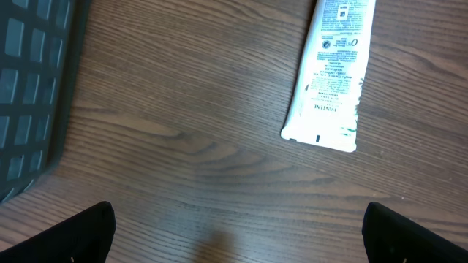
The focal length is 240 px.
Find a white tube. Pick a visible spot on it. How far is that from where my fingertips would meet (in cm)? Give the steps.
Where the fingertips would meet: at (232, 216), depth ≈ 9.5 cm
White tube: at (320, 125), depth ≈ 23.9 cm
Forward = object depth - fingertip depth = 23.9 - 9.5 = 14.4 cm
Right of the fingertips ≈ 8.7 cm
Down from the fingertips ≈ -4.1 cm
Total distance = √(forward² + right² + down²) = √(14.4² + 8.7² + (-4.1)²) = 17.3 cm
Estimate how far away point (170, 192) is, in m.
0.277
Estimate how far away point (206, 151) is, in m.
0.272
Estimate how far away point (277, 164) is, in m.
0.271
